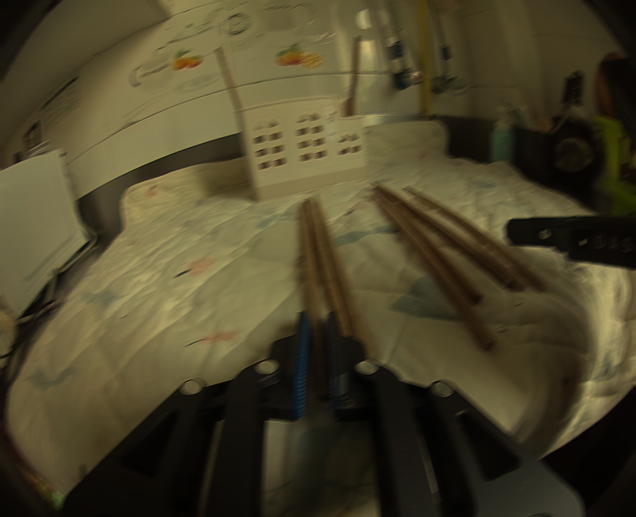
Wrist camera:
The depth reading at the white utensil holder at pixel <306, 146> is 0.334m.
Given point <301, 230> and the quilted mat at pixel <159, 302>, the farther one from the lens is point <301, 230>.
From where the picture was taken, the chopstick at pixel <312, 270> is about 0.171m away.
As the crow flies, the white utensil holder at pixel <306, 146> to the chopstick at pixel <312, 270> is 0.237m.
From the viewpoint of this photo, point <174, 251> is 0.243m away.
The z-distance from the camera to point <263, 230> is 0.254m.
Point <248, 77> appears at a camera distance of 0.400m.
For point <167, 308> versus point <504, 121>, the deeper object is point <504, 121>.
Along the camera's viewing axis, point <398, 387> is 0.066m out.
